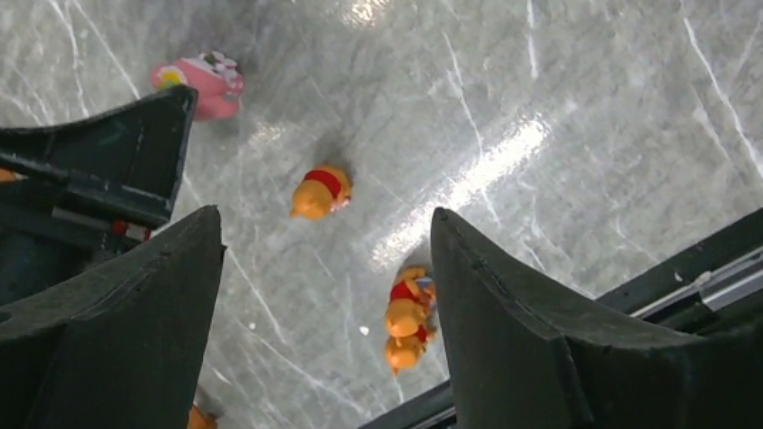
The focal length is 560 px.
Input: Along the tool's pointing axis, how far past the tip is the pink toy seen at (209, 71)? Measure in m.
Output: 0.181 m.
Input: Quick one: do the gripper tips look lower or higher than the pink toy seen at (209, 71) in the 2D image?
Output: Lower.
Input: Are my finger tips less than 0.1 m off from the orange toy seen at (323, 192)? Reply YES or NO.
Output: NO.
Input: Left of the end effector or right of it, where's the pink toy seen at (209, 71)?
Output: Left.
